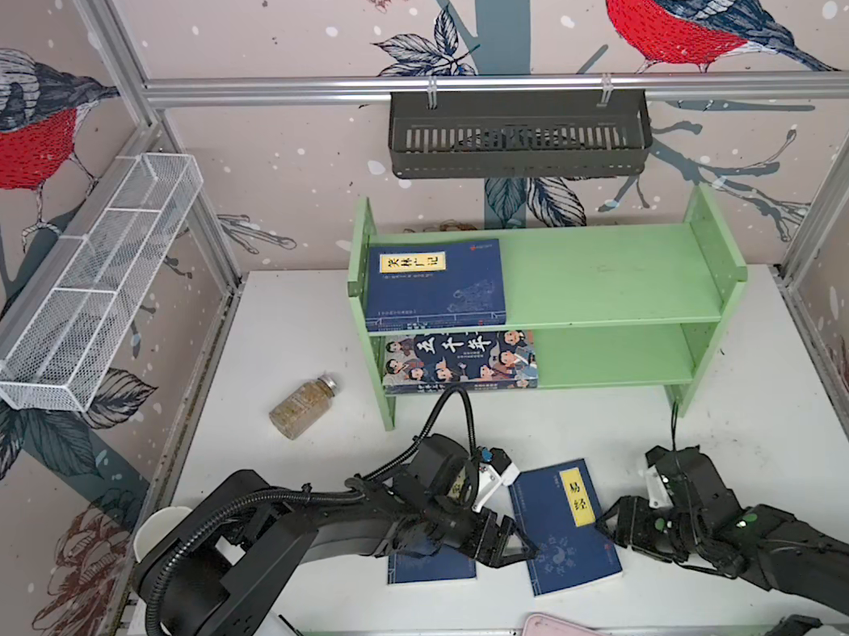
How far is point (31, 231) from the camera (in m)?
0.75
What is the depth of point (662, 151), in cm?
106.3
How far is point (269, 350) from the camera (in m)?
1.10
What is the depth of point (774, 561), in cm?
59.2
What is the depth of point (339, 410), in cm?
101.1
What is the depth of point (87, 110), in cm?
85.2
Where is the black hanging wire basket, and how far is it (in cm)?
(435, 134), 95.3 cm
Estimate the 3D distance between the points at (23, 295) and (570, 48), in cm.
83.2
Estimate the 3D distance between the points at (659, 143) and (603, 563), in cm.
71.2
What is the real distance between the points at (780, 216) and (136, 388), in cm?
122.3
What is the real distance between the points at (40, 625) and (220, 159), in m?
0.75
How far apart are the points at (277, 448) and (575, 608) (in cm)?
53.2
